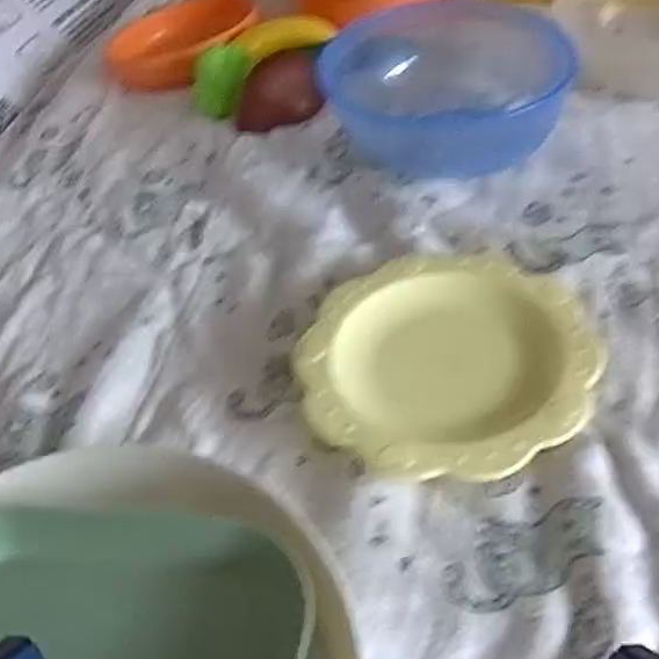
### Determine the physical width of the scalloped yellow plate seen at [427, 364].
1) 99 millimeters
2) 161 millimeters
1

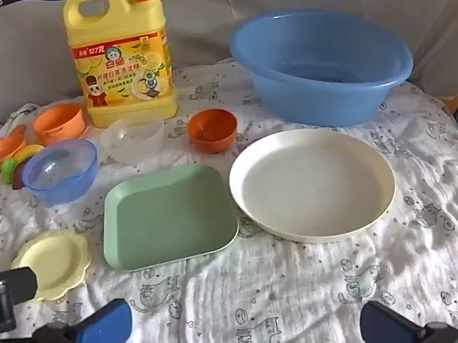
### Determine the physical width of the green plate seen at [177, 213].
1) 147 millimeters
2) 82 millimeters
1

